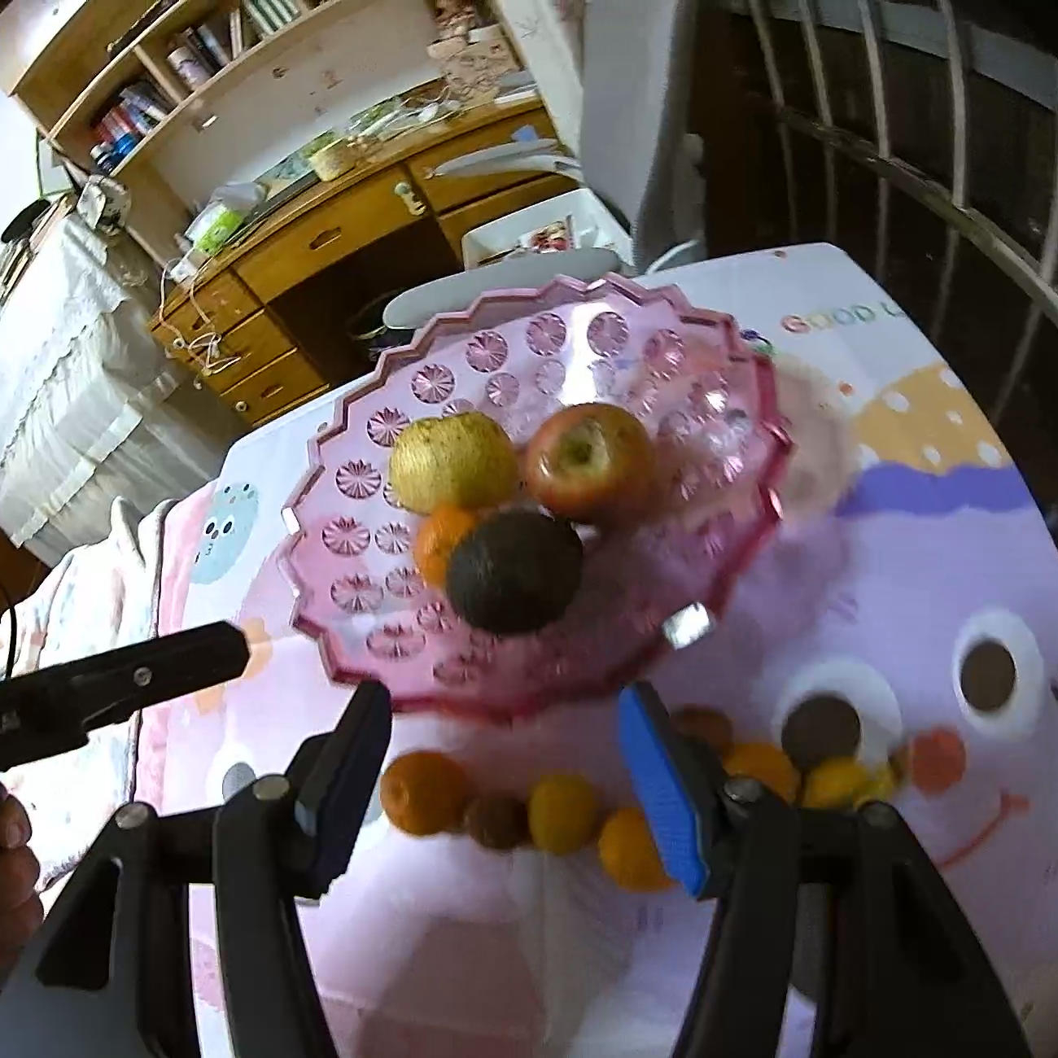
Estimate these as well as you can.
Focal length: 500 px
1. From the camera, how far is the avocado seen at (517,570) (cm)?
19.9 centimeters
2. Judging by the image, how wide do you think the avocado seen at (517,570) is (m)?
0.055 meters
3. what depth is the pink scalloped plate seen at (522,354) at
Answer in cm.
31.4 centimeters
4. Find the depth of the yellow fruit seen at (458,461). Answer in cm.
25.7 centimeters
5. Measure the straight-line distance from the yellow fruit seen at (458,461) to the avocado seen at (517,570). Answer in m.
0.086 meters
